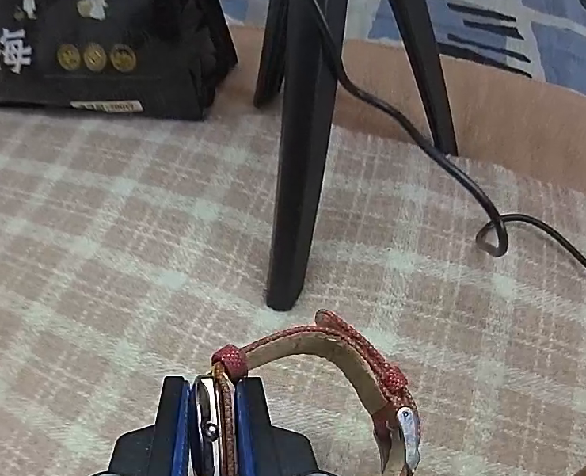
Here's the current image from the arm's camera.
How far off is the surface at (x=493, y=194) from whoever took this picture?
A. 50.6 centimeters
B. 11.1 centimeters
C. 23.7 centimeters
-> C. 23.7 centimeters
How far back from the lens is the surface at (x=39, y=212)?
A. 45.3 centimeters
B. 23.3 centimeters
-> B. 23.3 centimeters
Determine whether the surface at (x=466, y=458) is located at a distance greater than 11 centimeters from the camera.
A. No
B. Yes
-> B. Yes
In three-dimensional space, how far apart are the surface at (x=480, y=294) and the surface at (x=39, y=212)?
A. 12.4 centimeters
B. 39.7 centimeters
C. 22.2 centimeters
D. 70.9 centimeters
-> C. 22.2 centimeters
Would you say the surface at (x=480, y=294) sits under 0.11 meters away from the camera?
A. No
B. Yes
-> A. No
